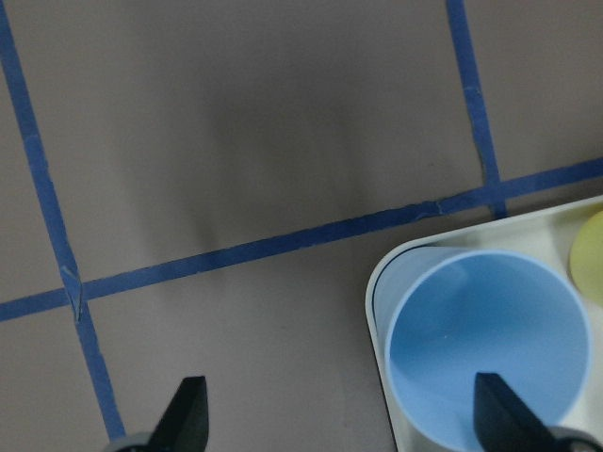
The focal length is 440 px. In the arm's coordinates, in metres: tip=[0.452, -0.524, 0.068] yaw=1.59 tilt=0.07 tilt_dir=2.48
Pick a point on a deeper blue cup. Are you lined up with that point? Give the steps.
Deeper blue cup: pixel (462, 313)
Spot straight below the gripper: (322, 327)
Offset right in the picture ≈ 0.074 m
Offset up in the picture ≈ 0.007 m
Picture right, in the arm's axes = (cos(yaw), sin(yaw)) = (cos(1.59), sin(1.59)) = (-0.019, 1.000)
Picture up, in the arm's axes = (-sin(yaw), cos(yaw)) = (-1.000, -0.019)
Move = offset right * picture right + offset up * picture up = 0.074 * (-0.019, 1.000) + 0.007 * (-1.000, -0.019) = (-0.008, 0.074) m
Goal = tip + move = (0.452, -0.524) + (-0.008, 0.074) = (0.444, -0.450) m
Length of the move = sqrt((-0.008)^2 + 0.074^2) = 0.074 m
Lined up (within 0.02 m)? 0.074 >= 0.02, so no
